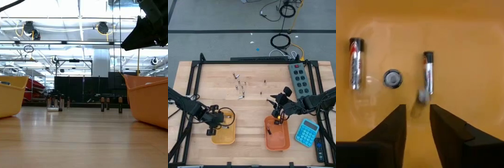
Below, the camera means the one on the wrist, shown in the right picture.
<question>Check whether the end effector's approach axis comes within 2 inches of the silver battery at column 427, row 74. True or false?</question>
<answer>True.</answer>
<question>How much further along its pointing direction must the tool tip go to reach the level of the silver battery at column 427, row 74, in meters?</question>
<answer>0.053</answer>
